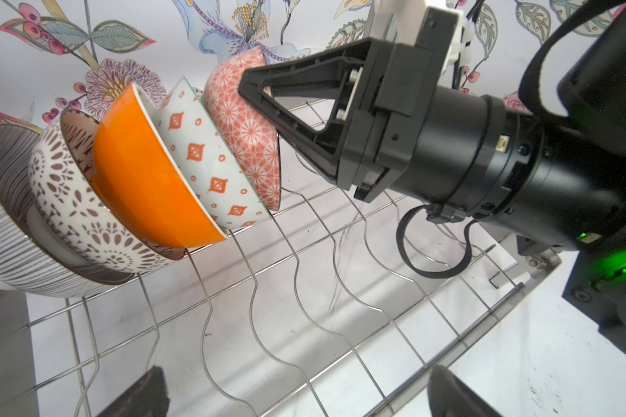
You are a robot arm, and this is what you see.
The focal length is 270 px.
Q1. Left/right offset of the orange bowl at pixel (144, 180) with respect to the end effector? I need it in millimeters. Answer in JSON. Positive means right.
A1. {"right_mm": -86}

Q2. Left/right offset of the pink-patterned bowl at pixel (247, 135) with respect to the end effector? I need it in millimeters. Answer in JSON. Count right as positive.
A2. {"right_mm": -30}

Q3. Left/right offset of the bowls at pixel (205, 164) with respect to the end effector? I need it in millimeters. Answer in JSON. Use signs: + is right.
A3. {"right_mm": -55}

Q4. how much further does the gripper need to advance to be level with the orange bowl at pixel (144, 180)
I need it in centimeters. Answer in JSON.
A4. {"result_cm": 8.8}

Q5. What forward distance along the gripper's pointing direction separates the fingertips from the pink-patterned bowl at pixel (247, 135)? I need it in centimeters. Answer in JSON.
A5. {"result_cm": 11.7}

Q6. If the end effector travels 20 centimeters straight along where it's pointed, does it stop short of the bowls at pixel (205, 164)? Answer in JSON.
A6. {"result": false}

